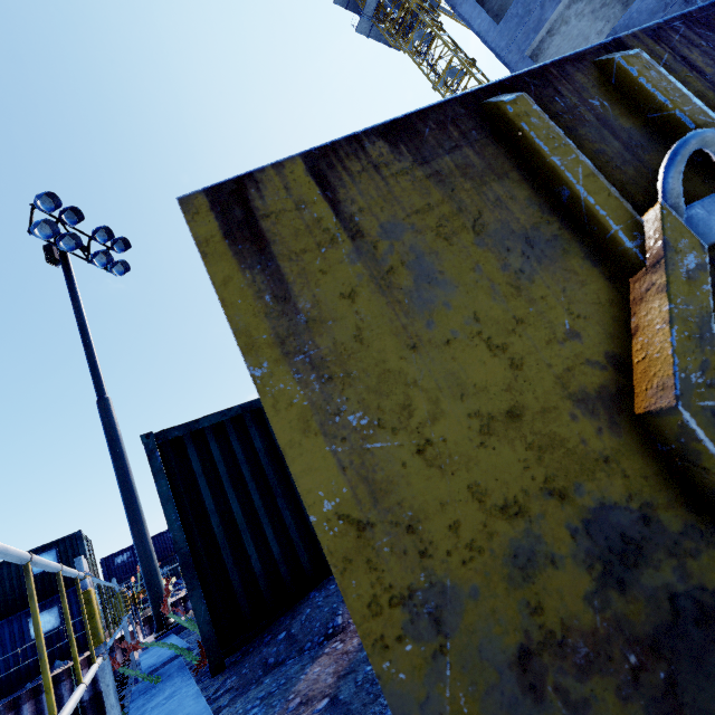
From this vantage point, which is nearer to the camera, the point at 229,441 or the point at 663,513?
the point at 663,513

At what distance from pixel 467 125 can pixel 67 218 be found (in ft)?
44.1

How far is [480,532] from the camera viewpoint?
554 millimetres

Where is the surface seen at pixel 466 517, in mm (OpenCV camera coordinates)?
(171, 251, 560)

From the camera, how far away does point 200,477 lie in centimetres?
433

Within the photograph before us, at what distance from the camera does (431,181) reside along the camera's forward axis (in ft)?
2.55

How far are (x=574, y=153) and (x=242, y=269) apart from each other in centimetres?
73

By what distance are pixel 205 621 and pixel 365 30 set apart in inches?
1686

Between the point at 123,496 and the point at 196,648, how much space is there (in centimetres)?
467

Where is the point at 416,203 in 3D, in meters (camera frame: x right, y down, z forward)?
(0.12, -0.33, 0.76)

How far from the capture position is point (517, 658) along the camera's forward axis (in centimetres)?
50

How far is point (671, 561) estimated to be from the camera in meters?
0.54

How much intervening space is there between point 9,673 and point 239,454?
59.9 ft

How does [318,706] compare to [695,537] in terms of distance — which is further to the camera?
[318,706]

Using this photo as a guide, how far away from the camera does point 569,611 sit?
52cm

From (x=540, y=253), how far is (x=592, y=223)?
12 centimetres

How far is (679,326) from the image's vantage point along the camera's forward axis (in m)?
0.57

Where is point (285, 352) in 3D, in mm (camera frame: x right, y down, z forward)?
(-131, -9, 649)

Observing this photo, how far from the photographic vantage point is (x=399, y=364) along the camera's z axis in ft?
2.11

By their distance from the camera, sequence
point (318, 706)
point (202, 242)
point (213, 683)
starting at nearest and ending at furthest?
point (202, 242) < point (318, 706) < point (213, 683)

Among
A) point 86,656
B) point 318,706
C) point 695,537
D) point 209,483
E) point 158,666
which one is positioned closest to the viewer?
point 695,537

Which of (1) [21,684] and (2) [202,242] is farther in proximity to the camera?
(1) [21,684]

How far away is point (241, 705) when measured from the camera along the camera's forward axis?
265cm
